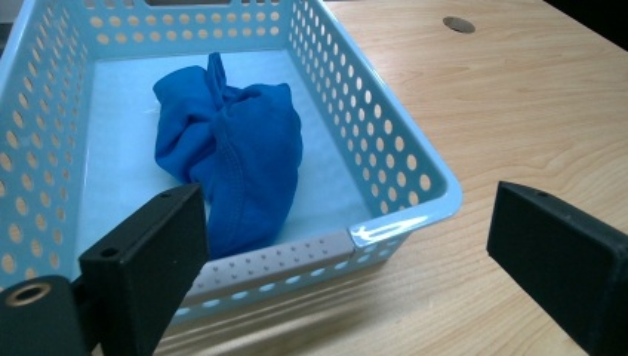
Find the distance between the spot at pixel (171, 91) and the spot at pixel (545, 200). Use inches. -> 9.3 inches
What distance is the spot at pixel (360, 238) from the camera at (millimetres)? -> 135 millimetres
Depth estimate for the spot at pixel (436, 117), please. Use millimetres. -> 328 millimetres
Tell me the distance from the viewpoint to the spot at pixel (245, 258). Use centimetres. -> 12.1 centimetres
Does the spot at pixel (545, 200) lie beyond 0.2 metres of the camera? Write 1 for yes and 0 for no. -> 0
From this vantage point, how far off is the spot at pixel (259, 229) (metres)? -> 0.184 metres
